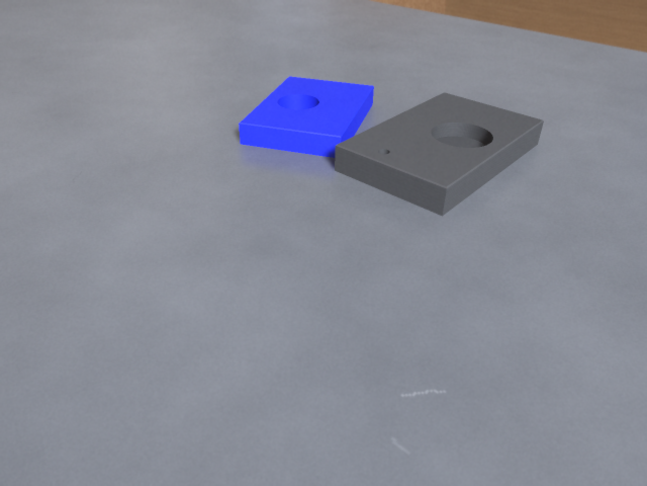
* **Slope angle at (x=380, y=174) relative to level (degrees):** 90
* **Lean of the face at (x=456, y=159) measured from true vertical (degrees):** 90
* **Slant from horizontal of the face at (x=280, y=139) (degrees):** 90
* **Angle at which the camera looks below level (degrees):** 35
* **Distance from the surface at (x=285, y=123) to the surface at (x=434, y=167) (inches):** 3
